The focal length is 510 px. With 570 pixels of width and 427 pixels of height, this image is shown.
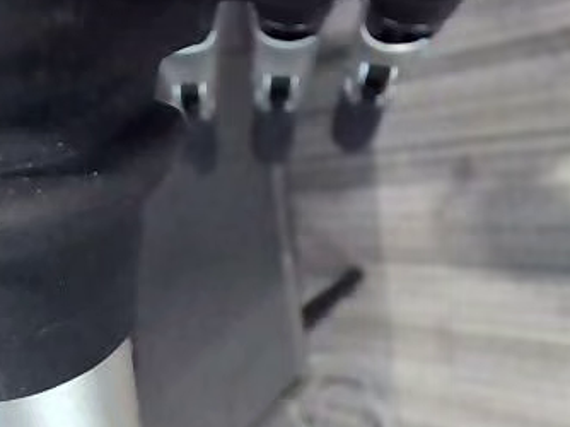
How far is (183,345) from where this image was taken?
1.349 feet

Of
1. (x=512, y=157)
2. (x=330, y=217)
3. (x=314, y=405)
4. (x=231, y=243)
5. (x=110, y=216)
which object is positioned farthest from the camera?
(x=314, y=405)

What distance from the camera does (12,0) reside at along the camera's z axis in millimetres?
37

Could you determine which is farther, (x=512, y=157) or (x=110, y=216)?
(x=512, y=157)

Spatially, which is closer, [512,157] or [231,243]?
[231,243]

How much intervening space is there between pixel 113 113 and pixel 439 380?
2.526 ft

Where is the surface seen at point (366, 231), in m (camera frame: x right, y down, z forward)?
(0.114, 0.025, 0.737)

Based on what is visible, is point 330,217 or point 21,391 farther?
point 330,217

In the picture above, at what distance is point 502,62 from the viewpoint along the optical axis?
23.10 inches

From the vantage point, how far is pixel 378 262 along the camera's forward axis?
0.740 m

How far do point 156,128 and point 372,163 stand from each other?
0.660m

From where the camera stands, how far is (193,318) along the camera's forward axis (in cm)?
42.0

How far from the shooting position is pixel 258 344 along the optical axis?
1.631 ft

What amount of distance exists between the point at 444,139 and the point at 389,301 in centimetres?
24.4

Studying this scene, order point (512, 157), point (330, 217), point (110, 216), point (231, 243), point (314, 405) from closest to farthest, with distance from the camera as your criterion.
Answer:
point (110, 216)
point (231, 243)
point (512, 157)
point (330, 217)
point (314, 405)

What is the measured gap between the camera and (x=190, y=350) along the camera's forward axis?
1.369 ft

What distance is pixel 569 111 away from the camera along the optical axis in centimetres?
56.8

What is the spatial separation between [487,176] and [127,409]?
621 millimetres

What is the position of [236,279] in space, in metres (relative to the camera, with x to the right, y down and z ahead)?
(-0.045, 0.060, 0.465)

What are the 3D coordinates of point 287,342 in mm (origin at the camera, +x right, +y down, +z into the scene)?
(3, 136, 540)

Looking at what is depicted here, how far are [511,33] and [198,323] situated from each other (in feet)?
1.473

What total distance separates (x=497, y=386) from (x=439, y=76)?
1.343 ft

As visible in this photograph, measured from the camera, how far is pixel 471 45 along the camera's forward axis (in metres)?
0.599
